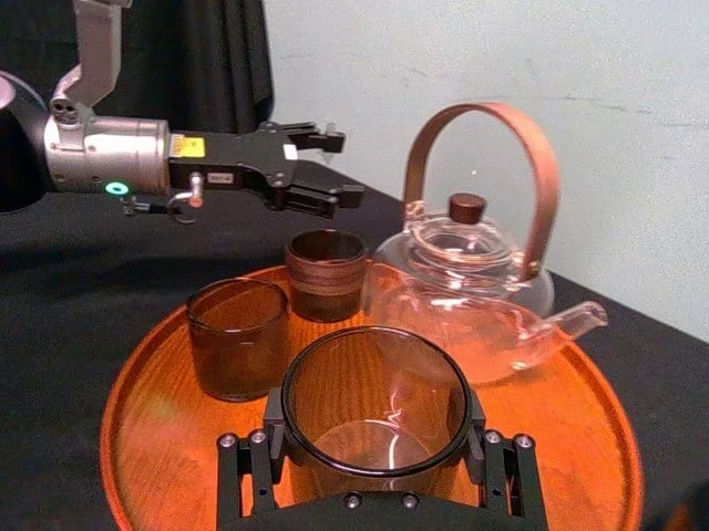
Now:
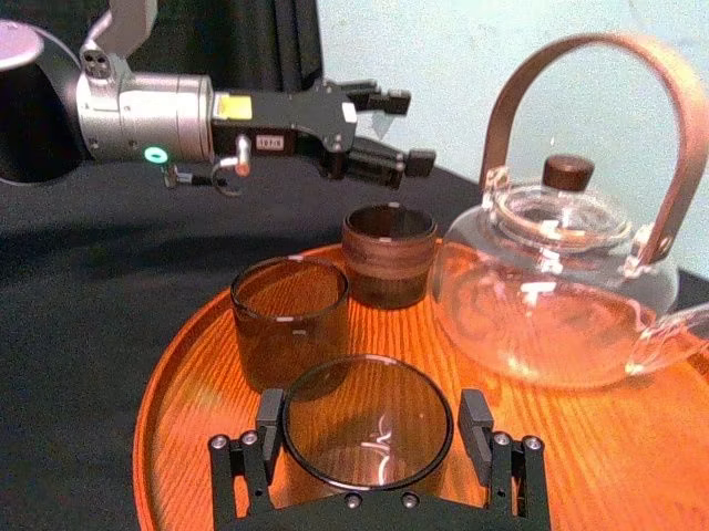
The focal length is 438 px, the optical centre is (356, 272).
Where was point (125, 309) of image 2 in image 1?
[85, 327]
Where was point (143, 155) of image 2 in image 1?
[105, 188]
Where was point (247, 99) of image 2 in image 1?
[200, 139]
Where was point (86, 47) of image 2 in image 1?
[56, 96]
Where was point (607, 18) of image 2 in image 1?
[512, 73]
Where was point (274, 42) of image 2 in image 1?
[225, 70]
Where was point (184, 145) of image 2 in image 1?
[143, 180]
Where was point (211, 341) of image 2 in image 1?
[167, 353]
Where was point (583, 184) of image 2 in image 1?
[477, 218]
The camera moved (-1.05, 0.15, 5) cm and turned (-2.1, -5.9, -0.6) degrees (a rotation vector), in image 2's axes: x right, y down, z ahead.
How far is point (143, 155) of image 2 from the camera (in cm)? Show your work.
Match in image 1: (105, 188)
Lens distortion: small
With the camera's turn undone = (105, 188) rotated by (2.1, 5.9, 0.6) degrees = (161, 174)
Parallax in y = 174 - 155 = 19 px
Pixels from centre = 174 - 272 = -98 px
Depth = (focal length * move down - pixels from centre * move ahead) / parallax = (438 * 0.15 - (-98) * 5) / 19 = (65.7 - (-490)) / 19 = 555.7 / 19 = 29.2 cm
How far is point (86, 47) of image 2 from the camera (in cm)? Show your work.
Match in image 1: (56, 96)
Lens distortion: small
With the camera's turn undone = (56, 96) rotated by (2.1, 5.9, 0.6) degrees = (116, 86)
Parallax in y = 86 - 47 = 39 px
Pixels from centre = 86 - 272 = -186 px
Depth = (focal length * move down - pixels from centre * move ahead) / parallax = (438 * 0.15 - (-186) * 5) / 39 = (65.7 - (-930)) / 39 = 995.7 / 39 = 25.5 cm
